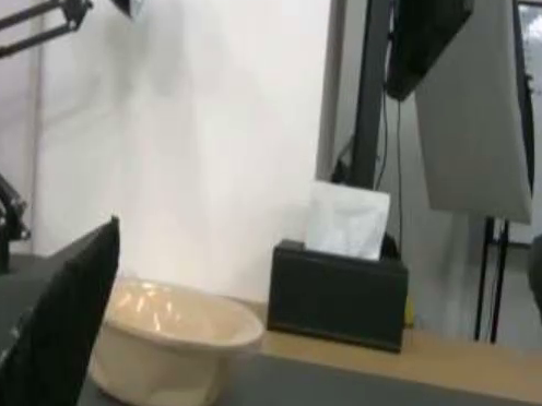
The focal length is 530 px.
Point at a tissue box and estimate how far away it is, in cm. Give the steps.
Pixel: (331, 297)
Edge pixels: (270, 283), (404, 307)
Size in the image = sqrt((404 - 270)**2 + (307 - 283)**2) = 136 px
True size ~ 19.9 cm
Depth = focal length * true size / size in the image = 530 * 19.9 / 136 = 77.6 cm
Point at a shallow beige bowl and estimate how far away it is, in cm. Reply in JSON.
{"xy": [171, 341], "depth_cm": 43.6}
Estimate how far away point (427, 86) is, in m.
2.097
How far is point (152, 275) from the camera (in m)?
0.992
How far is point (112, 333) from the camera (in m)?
0.461
